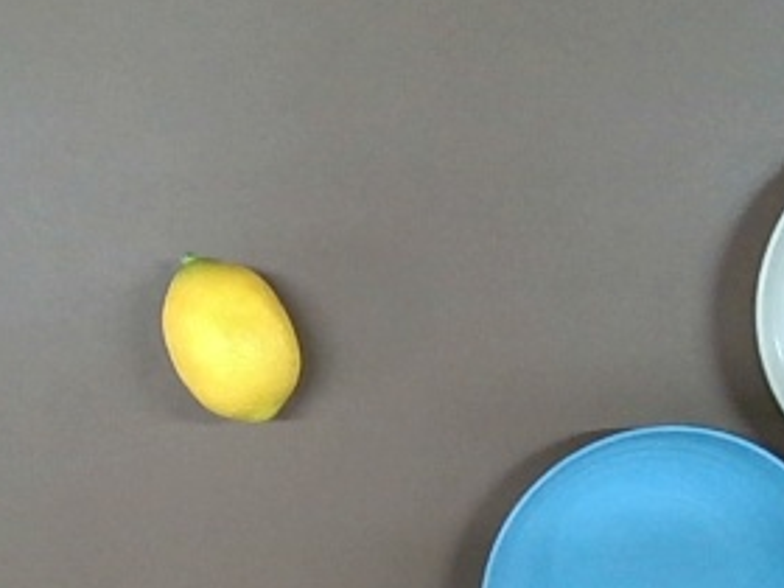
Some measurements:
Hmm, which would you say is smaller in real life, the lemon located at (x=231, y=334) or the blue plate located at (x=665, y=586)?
the lemon

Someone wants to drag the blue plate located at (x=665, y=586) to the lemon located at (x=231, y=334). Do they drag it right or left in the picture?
left

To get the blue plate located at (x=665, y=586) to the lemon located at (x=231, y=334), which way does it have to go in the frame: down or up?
up

